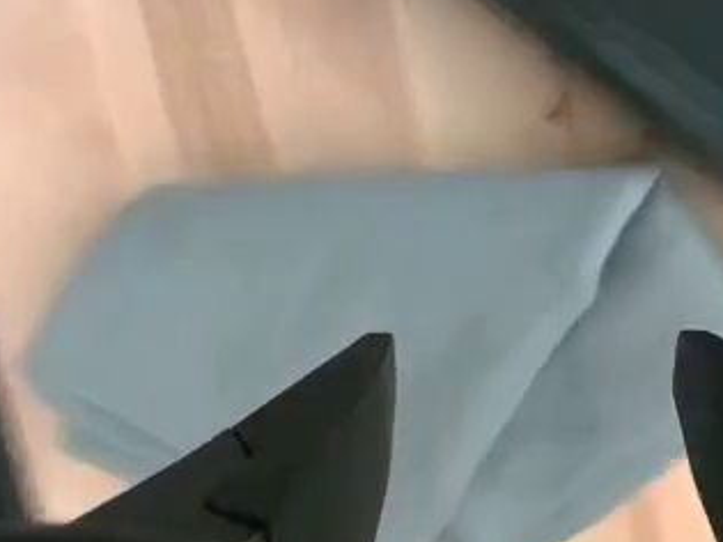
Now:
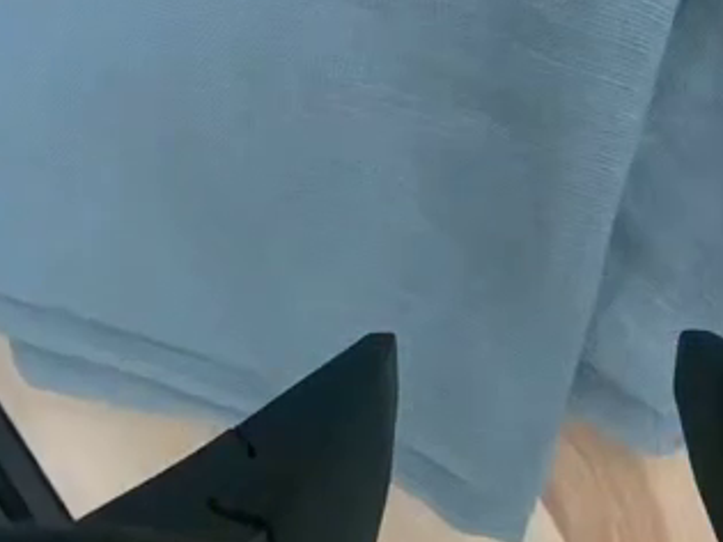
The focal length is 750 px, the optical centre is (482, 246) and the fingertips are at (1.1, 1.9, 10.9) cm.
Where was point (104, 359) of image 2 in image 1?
[128, 450]
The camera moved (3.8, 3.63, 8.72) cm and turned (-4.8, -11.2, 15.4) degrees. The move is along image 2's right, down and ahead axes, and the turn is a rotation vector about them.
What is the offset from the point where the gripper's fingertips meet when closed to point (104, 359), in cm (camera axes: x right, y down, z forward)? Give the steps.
Same point in image 1: (128, 450)
Lens distortion: small
With the camera's turn undone = (128, 450) rotated by (4.8, 11.2, -15.4) degrees = (350, 435)
Shift in x = 350 - 104 = 246 px
Pixels from centre = 350 - 482 = -132 px
Depth = (focal length * move right - pixels from centre * move ahead) / shift = (750 * 3.8 - (-132) * 8.72) / 246 = (2850 - (-1151.04)) / 246 = 4001.04 / 246 = 16.3 cm
Right of the camera = (x - centre x) * depth / focal length = (104 - 482) * 16.3 / 750 = -8.2 cm
Down from the camera = (y - centre y) * depth / focal length = (359 - 246) * 16.3 / 750 = 2.5 cm
Offset = (right, down, depth) - fingertips = (-8.2, 2.5, 16.3) - (1.1, 1.9, 10.9) = (-9.3, 0.6, 5.4) cm
Would the fingertips close on that exact spot? no
